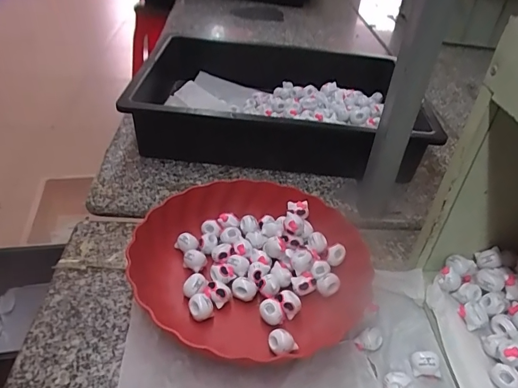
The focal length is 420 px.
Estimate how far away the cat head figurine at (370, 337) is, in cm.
40.8
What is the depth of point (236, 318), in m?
0.436
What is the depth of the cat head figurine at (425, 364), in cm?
39.4
